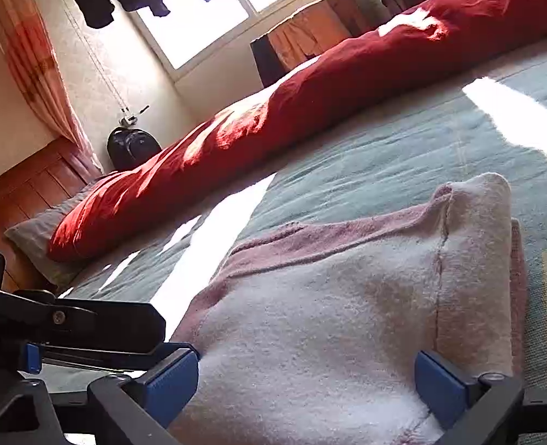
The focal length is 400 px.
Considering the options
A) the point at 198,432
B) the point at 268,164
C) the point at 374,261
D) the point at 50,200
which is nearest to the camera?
the point at 198,432

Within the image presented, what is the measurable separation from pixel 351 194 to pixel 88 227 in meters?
1.09

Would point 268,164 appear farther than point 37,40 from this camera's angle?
No

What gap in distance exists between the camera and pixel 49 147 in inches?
71.10

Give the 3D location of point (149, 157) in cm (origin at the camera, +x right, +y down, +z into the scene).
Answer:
(-70.0, -37.2, 221.6)

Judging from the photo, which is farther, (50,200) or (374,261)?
(50,200)

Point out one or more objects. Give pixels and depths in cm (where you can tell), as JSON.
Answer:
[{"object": "long red duvet", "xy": [377, 68], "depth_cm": 72.0}, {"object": "window", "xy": [199, 23]}]

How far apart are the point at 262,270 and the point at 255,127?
0.64m

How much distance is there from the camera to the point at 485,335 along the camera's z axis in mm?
126

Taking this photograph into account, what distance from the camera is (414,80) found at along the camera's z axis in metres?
0.70

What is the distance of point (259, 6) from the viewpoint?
8.005 feet

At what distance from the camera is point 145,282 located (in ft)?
2.03

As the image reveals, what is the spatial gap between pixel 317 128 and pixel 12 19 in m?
1.90

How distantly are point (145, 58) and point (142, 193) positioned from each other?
210.5 centimetres

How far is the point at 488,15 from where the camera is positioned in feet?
1.98

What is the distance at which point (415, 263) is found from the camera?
180 millimetres

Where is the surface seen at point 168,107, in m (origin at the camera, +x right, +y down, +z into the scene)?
(-0.753, -0.819, 2.765)

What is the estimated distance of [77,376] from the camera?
444mm
